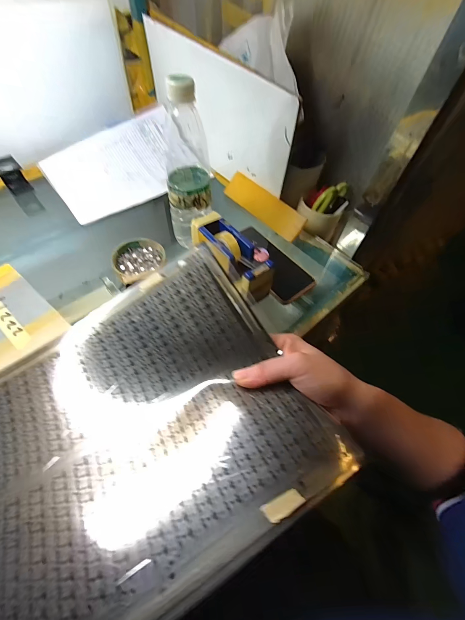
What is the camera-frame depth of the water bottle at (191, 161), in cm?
39.3
